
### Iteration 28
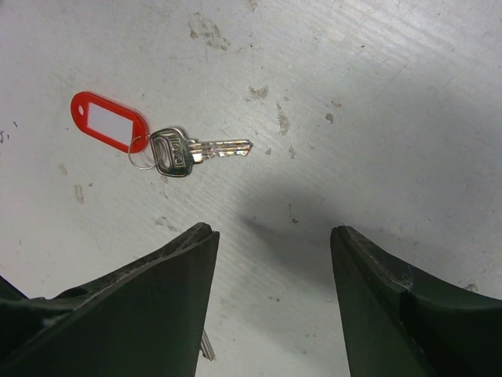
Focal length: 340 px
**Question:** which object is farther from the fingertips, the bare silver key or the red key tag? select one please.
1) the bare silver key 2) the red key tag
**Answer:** 2


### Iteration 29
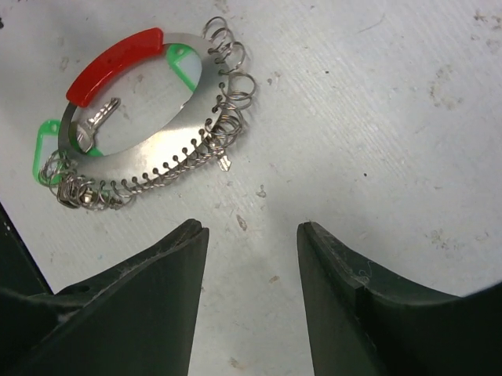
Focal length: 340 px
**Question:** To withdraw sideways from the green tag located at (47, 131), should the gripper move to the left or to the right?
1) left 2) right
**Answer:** 2

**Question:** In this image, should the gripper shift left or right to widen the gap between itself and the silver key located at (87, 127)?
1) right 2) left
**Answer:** 1

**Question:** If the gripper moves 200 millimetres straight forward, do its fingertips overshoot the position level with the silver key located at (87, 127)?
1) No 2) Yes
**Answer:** 2

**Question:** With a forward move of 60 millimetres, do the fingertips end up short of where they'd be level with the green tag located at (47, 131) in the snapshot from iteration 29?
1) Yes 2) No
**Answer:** 1

